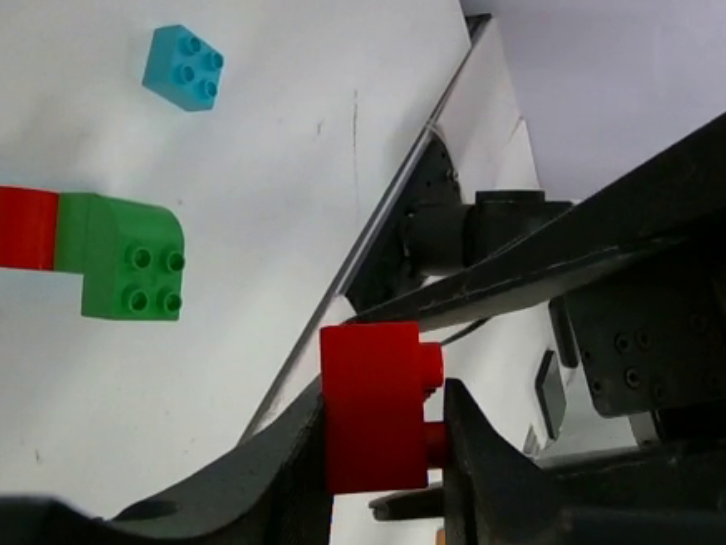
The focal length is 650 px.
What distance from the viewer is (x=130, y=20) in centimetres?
33.4

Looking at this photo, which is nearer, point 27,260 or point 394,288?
point 27,260

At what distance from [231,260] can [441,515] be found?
11.05 inches

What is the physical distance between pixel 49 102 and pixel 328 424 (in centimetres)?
24.5

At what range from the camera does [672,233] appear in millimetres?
136

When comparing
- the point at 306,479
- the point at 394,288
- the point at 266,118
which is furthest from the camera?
the point at 394,288

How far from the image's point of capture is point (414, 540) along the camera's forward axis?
25.40 inches

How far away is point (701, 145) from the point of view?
5.15 inches

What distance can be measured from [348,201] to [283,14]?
13.9 cm

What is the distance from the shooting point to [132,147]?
338 mm

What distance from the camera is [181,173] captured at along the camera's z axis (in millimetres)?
365

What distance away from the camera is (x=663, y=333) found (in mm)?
165

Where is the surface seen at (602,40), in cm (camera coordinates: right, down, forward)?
(24.5, -23.7, 65.8)

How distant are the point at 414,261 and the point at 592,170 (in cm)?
35.5

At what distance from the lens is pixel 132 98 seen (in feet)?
1.106

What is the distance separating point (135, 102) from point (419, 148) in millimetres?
297

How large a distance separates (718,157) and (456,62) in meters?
0.548

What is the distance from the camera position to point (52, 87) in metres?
0.302

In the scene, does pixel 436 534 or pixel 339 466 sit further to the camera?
pixel 436 534

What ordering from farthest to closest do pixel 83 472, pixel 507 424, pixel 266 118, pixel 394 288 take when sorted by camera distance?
pixel 507 424 → pixel 394 288 → pixel 266 118 → pixel 83 472

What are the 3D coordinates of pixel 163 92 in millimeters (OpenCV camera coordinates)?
(-102, -92, 347)

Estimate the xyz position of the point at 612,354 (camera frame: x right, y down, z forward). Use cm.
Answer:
(7.2, 2.4, 18.1)

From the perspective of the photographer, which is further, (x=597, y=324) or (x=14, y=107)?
(x=14, y=107)
